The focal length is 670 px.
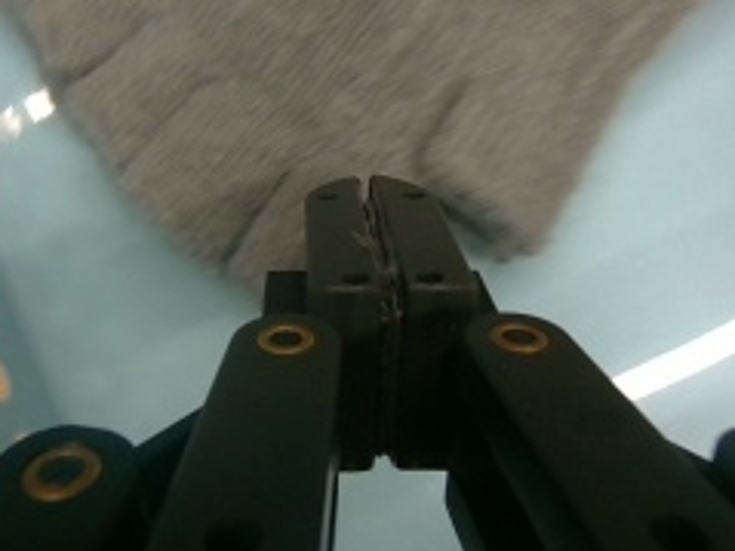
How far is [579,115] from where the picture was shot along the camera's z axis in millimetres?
145

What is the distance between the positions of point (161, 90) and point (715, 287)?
5.12 inches

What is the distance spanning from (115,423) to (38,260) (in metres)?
0.038

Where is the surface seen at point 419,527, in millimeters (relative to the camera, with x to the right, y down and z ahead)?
(11, 54, 147)

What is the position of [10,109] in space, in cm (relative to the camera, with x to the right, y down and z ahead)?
(-7.7, -3.6, 13.7)

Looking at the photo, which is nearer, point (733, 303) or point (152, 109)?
point (152, 109)

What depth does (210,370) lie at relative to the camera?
142 millimetres

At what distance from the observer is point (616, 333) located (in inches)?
6.03

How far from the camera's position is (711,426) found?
15.6 cm

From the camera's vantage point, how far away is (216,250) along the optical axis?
0.137 m

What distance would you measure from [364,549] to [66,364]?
0.245 feet

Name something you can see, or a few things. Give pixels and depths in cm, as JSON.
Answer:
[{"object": "grey cloth", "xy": [345, 66], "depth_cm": 14.0}]

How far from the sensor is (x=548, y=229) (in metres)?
0.142

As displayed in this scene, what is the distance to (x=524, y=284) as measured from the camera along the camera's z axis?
14.8 centimetres

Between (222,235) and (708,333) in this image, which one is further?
(708,333)

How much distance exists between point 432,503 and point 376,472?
0.014m

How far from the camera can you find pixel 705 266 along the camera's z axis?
0.156 meters
